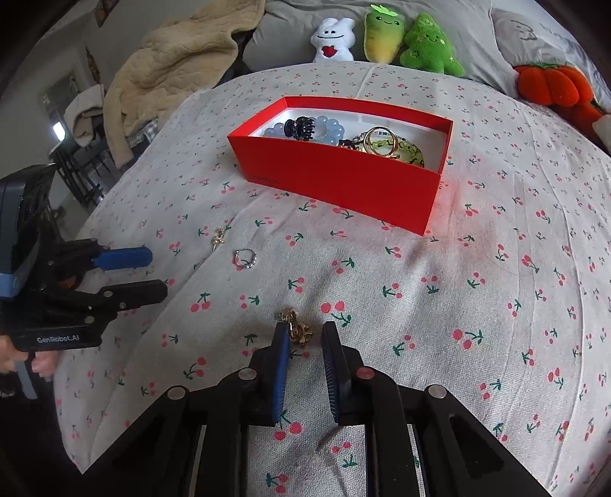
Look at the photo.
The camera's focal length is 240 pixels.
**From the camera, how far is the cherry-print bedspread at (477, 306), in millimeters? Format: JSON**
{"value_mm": 112}

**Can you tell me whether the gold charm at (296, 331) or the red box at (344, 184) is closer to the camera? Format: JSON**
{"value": "gold charm"}

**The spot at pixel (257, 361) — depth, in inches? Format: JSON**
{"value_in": 3.5}

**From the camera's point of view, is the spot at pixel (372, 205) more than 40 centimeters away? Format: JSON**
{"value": false}

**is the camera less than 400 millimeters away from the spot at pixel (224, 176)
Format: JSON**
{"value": true}

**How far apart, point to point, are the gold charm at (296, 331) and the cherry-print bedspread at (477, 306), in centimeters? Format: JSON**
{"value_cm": 11.0}

